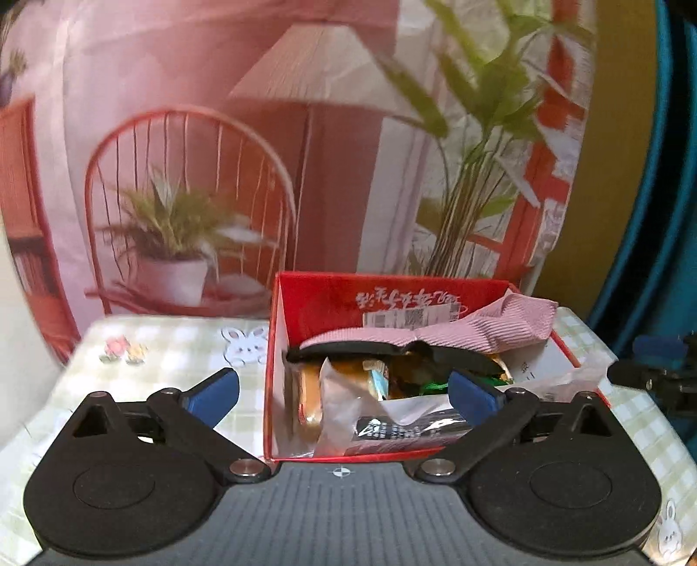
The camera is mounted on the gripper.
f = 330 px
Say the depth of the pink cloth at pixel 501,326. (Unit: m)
around 0.338 m
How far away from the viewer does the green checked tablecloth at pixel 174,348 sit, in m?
around 0.399 m
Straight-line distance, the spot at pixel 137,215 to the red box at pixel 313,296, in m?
around 0.340 m
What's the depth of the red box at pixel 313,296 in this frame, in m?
around 0.362 m
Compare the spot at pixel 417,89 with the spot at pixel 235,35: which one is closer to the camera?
the spot at pixel 235,35
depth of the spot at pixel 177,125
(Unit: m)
around 0.381 m
